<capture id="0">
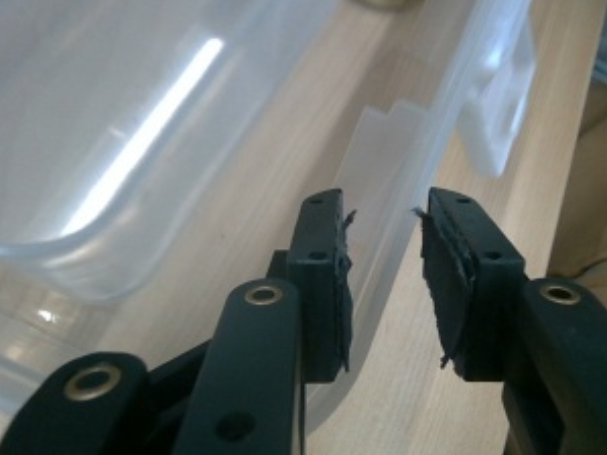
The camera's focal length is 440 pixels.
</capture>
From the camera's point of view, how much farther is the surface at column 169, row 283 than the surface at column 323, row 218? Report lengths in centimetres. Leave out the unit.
10.0

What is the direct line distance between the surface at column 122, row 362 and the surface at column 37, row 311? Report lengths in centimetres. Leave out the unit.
14.5

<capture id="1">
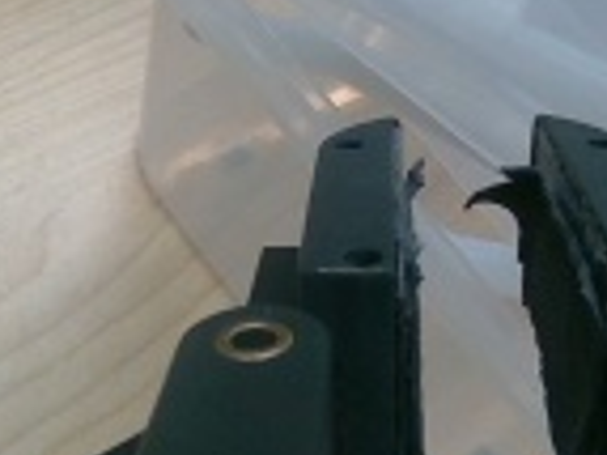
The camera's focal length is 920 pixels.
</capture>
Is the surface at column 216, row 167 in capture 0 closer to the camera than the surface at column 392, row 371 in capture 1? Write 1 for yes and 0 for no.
0

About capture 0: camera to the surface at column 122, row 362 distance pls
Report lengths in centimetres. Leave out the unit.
6.4

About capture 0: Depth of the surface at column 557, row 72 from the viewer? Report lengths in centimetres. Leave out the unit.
26.3

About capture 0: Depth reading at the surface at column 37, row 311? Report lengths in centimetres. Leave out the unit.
18.5

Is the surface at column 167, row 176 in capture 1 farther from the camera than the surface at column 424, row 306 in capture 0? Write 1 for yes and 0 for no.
1

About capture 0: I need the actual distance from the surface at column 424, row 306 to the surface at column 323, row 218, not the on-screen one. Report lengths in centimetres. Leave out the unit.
12.7

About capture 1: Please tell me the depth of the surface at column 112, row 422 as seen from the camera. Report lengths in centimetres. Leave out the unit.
24.5

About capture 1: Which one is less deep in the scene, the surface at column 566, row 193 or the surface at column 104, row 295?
surface at column 566, row 193

